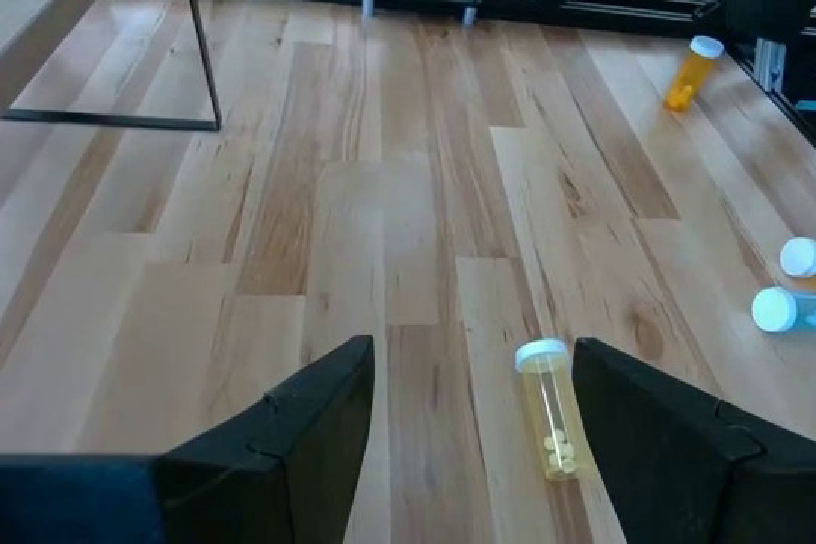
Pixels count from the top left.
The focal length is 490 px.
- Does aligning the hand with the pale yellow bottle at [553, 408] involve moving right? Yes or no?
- yes
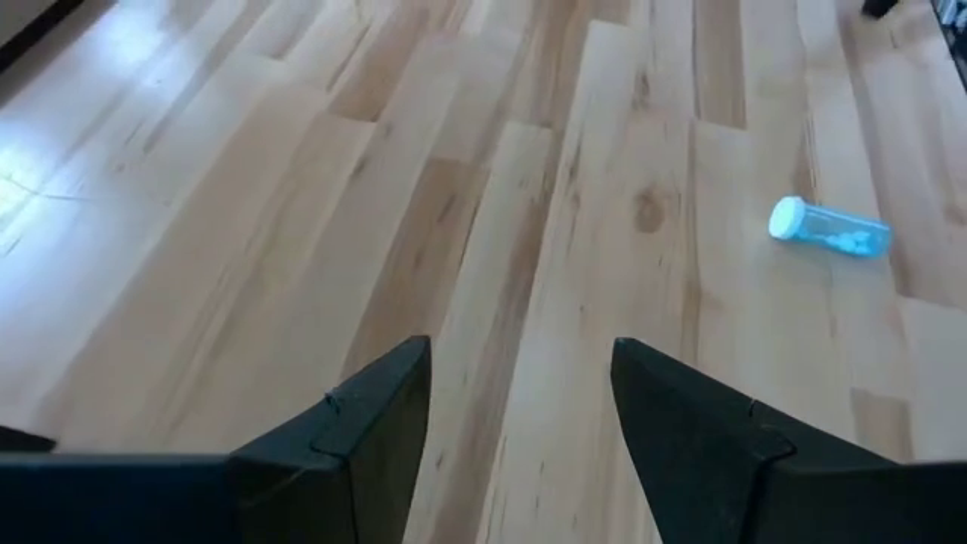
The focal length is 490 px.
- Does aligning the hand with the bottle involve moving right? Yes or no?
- yes
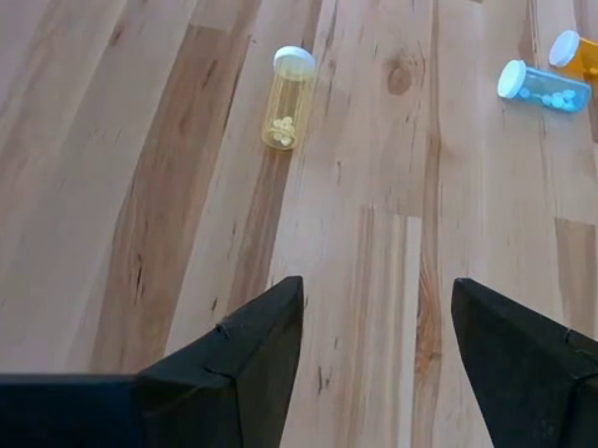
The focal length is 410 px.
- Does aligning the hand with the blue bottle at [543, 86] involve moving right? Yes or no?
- yes
